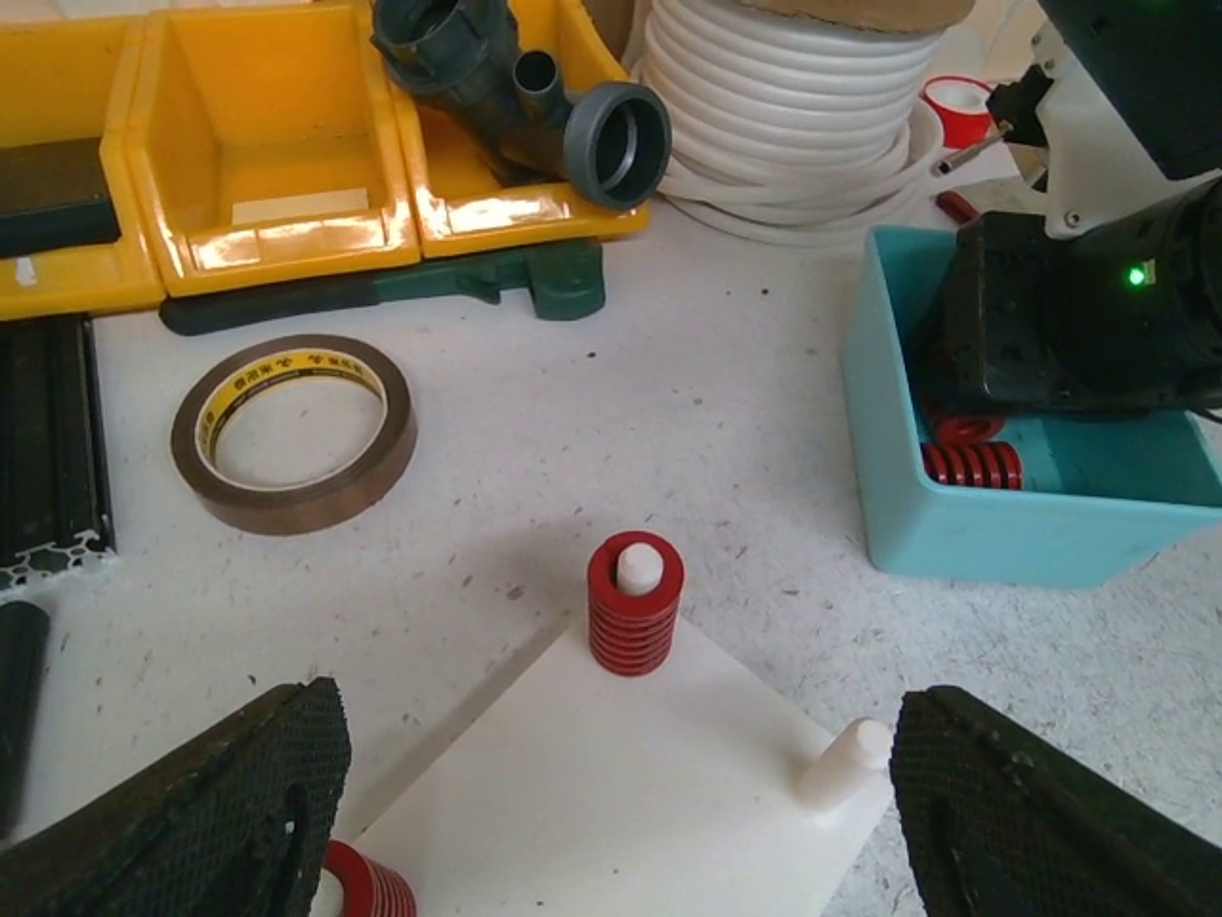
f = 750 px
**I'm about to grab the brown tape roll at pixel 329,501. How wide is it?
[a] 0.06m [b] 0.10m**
[b]

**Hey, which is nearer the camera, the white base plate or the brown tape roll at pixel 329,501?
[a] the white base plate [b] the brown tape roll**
[a]

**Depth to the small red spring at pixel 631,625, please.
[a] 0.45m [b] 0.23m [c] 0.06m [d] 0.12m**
[b]

